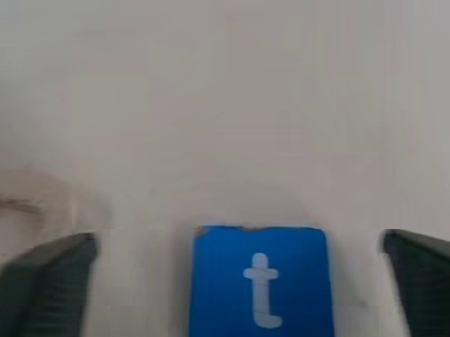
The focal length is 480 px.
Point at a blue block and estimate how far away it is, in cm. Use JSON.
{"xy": [262, 294], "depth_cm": 10.5}
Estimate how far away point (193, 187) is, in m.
0.13
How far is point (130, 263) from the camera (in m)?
0.12
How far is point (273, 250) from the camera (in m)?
0.11
